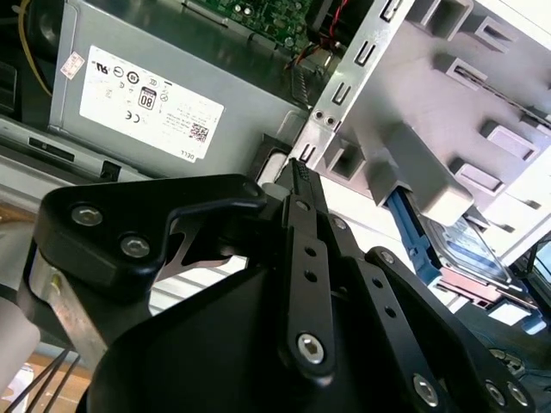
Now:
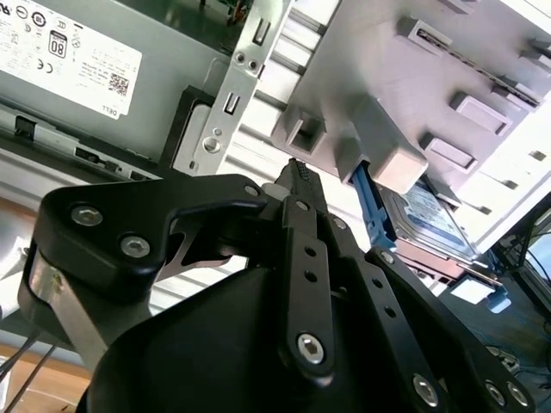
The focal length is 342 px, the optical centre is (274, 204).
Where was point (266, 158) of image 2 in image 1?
hidden
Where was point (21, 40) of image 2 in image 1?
[114, 95]
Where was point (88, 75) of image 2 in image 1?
[171, 124]
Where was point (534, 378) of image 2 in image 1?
[538, 380]
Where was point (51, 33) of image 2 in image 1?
[142, 89]
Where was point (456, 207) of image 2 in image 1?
[485, 228]
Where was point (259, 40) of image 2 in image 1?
[338, 101]
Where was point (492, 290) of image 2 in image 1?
[528, 313]
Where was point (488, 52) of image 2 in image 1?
[519, 84]
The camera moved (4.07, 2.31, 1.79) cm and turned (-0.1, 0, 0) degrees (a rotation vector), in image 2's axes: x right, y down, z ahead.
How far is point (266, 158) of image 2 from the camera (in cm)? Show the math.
Match in image 1: hidden, so can't triangulate
Depth ≈ 38.0 cm
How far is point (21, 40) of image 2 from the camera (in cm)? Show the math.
Match in image 1: (114, 95)
Lens distortion: small
Without the rotation = (114, 95) rotated by (0.1, 0, 0) degrees = (114, 94)
Shift in x = 114 − 21 = 93 px
Pixels from centre = 114 − 274 = -160 px
Depth = (focal length × move right − pixels from centre × move ahead) / shift = (342 × 4.07 − (-160) × 1.79) / 93 = (1391.94 − (-286.4)) / 93 = 1678.34 / 93 = 18.0 cm
